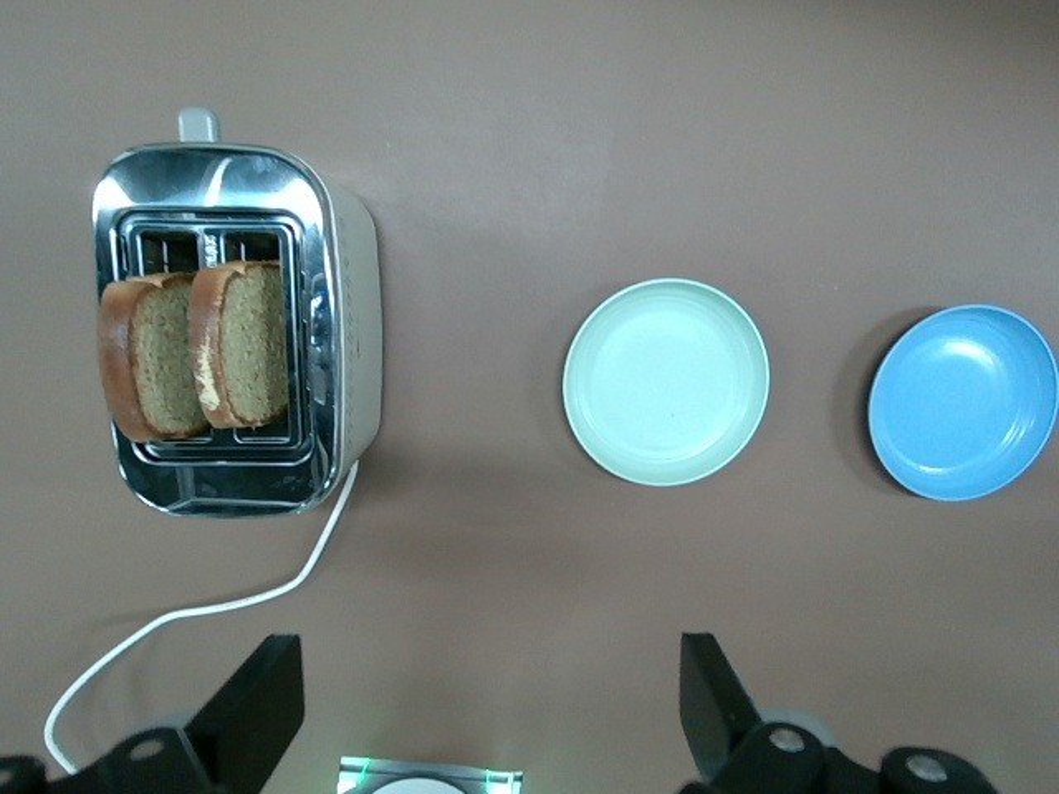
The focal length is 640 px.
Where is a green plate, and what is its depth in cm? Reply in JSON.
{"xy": [664, 379], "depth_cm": 62.5}
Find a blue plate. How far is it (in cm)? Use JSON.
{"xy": [967, 401], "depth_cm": 64.5}
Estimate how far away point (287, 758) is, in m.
0.677
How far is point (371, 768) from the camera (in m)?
0.686
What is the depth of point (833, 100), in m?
0.592
